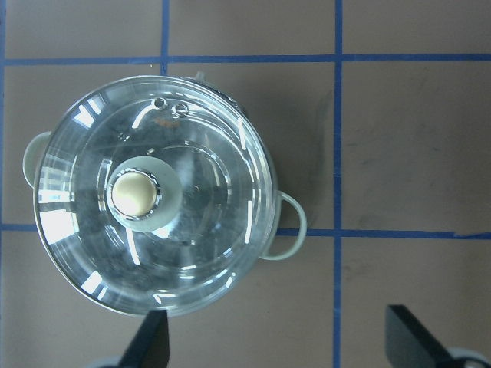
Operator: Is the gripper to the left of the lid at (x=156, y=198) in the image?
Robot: No.
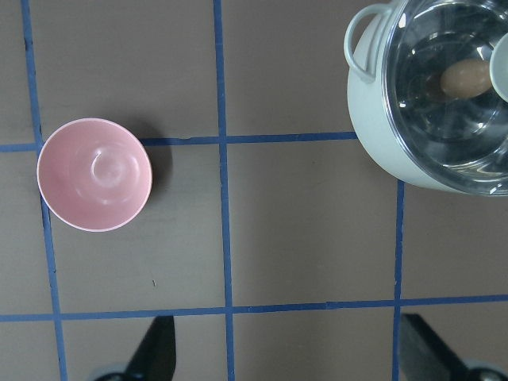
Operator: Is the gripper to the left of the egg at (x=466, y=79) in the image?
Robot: Yes.
